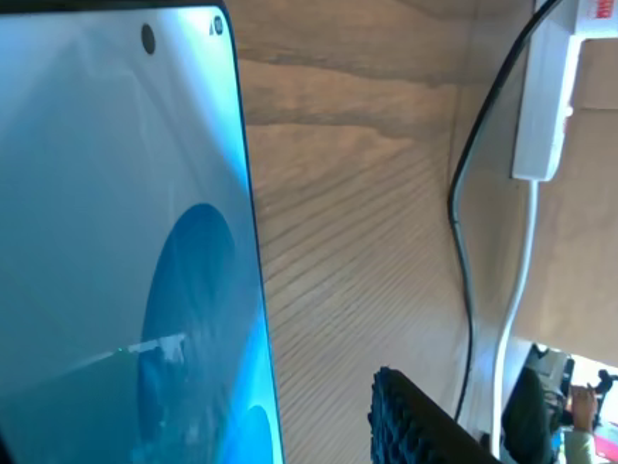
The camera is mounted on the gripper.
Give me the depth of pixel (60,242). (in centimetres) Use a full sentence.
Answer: The z-distance from the camera to pixel (60,242) is 6.1 centimetres.
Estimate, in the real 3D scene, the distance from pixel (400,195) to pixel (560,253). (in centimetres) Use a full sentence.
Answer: The segment joining pixel (400,195) and pixel (560,253) has a length of 72.5 centimetres.
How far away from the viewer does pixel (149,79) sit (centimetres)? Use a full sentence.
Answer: From the viewpoint of this photo, pixel (149,79) is 7.3 centimetres away.
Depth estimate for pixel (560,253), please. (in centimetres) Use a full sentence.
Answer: Pixel (560,253) sits 80.5 centimetres from the camera.
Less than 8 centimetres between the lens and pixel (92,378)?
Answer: yes
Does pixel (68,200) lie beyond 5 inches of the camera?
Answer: no
